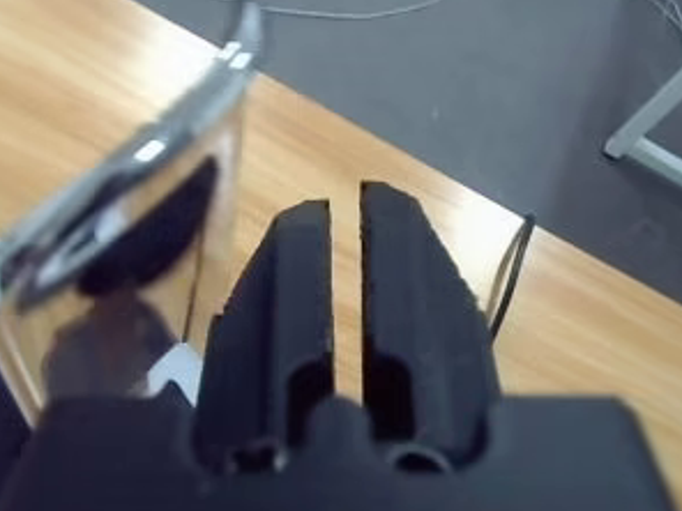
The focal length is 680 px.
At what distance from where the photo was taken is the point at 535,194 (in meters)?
1.661

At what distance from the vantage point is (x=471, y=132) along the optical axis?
1.705 meters

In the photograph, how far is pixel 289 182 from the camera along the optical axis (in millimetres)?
516

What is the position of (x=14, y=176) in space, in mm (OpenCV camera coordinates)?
(-217, -53, 453)

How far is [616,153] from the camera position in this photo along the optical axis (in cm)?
177.6

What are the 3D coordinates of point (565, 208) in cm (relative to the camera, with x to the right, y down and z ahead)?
(54.6, -11.5, 166.7)

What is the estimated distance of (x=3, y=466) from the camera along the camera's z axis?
0.173 metres

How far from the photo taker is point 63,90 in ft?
1.640

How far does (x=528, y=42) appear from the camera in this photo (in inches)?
77.23

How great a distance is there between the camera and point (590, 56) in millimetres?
2013

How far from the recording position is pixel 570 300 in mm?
541
